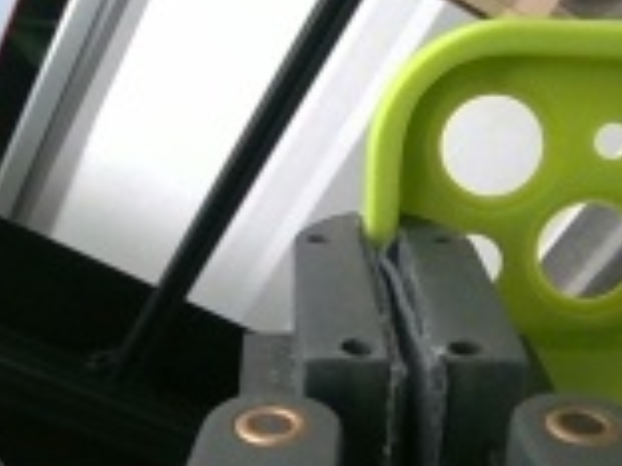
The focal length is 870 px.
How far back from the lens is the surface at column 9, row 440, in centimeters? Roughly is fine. 120 centimeters
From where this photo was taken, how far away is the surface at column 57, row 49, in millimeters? 1287 millimeters
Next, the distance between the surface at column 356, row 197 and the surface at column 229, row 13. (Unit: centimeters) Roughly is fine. 38 centimeters
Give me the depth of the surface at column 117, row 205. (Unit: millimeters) 1436 millimeters
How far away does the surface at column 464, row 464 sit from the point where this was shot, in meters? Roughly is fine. 0.08 meters
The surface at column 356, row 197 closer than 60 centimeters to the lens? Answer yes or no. no
